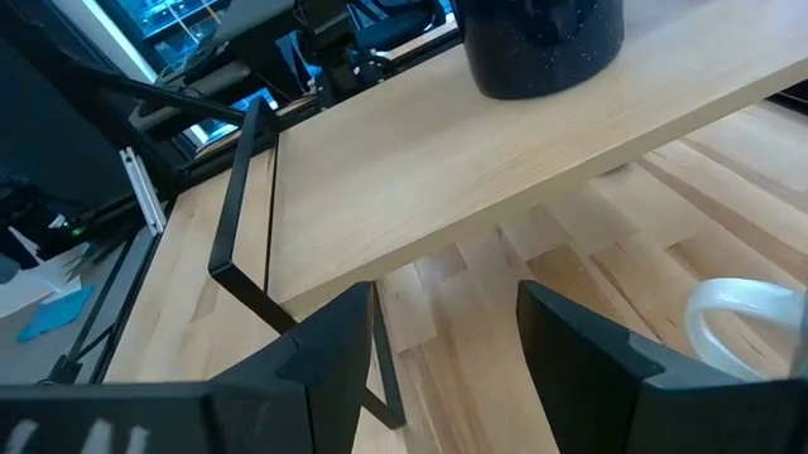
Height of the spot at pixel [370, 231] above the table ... 0.15 m
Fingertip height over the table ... 0.19 m
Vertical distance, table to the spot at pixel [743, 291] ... 0.11 m
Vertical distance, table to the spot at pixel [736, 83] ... 0.15 m
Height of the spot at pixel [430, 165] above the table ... 0.15 m
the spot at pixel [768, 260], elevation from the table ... 0.00 m
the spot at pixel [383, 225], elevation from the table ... 0.15 m
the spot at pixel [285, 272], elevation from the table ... 0.15 m
